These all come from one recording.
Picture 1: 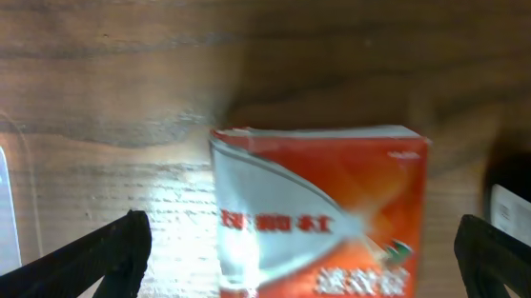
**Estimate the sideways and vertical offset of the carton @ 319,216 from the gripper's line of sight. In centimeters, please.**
0.6 to the right / 0.3 up

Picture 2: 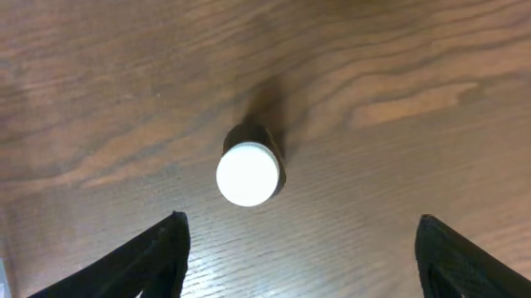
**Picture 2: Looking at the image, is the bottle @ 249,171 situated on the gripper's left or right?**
left

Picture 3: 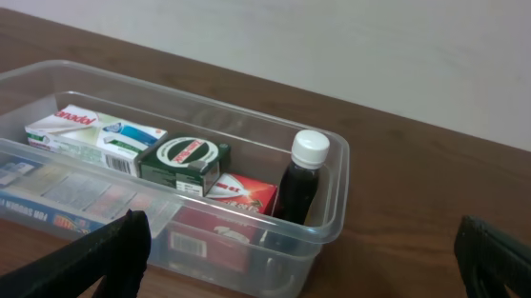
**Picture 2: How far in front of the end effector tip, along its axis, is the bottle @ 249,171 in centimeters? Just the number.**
5.5

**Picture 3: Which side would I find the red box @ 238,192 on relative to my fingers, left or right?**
left

